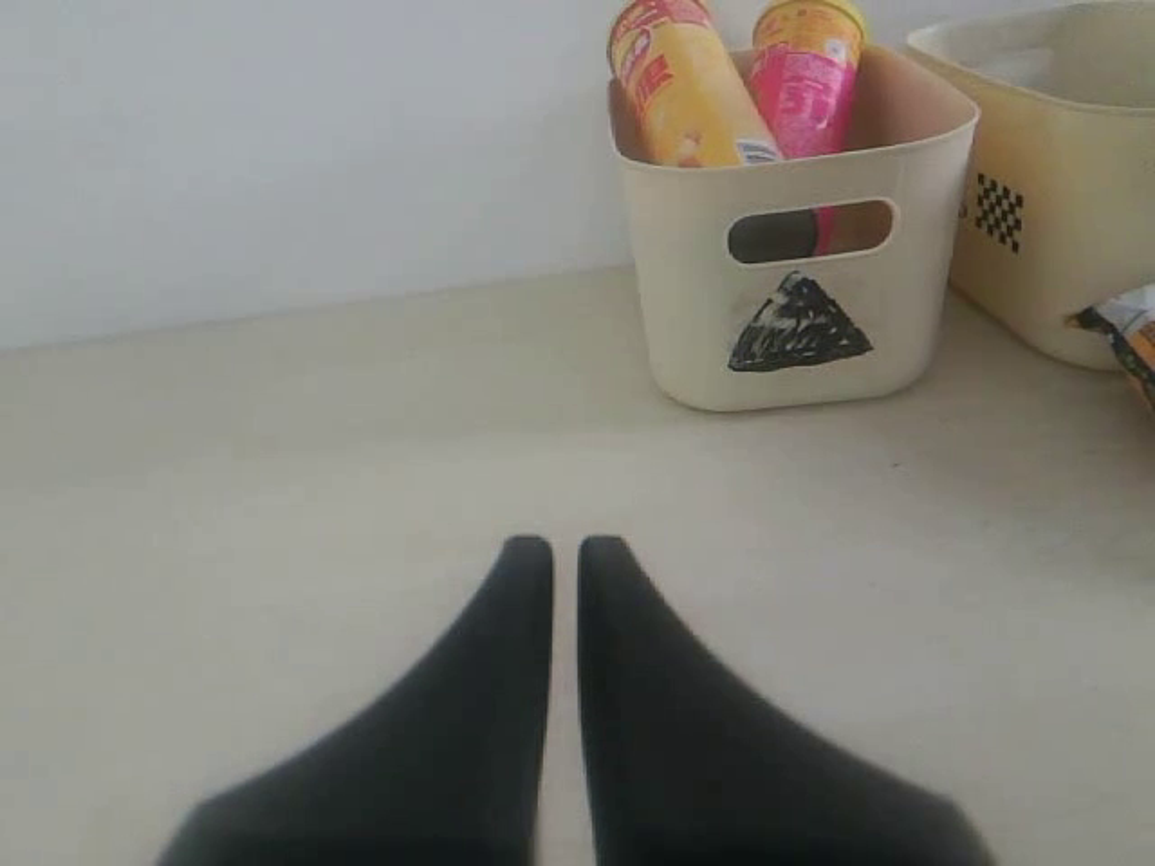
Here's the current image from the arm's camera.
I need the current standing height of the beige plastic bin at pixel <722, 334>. Around 14.3 centimeters.
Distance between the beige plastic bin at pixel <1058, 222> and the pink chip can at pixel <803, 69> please Around 16.9 centimeters.
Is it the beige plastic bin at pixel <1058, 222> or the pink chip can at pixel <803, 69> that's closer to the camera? The beige plastic bin.
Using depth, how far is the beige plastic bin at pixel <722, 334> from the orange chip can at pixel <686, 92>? Around 13.7 centimeters.
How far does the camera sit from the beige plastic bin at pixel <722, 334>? Around 45.8 centimeters.
